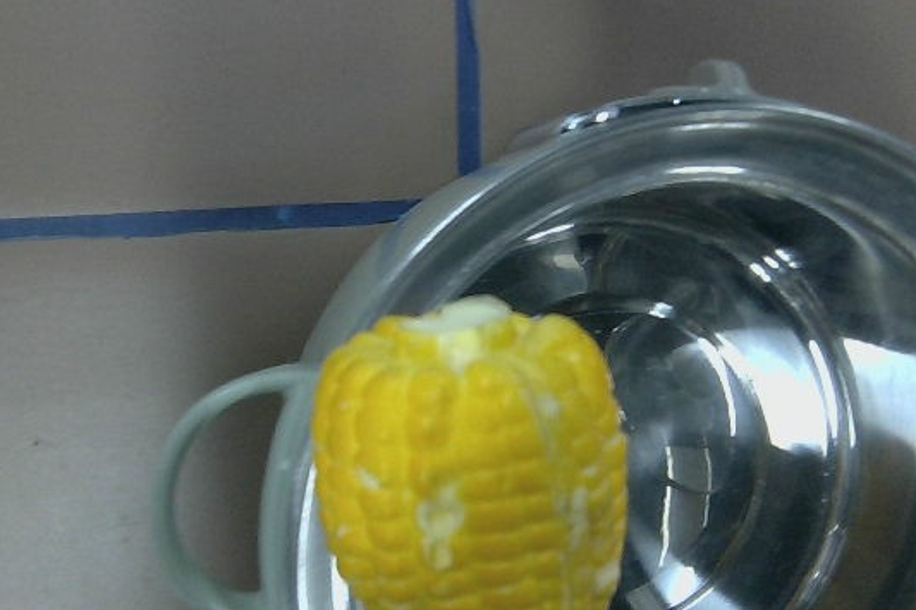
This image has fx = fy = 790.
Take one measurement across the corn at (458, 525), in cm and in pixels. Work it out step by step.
Physical span ≈ 4.8 cm
Edge pixels: (324, 530), (625, 521)
Apparent span = √((625 − 324)² + (530 − 521)²) = 301 px
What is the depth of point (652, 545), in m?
0.32
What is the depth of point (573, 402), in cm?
11.7
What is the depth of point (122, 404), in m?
0.32
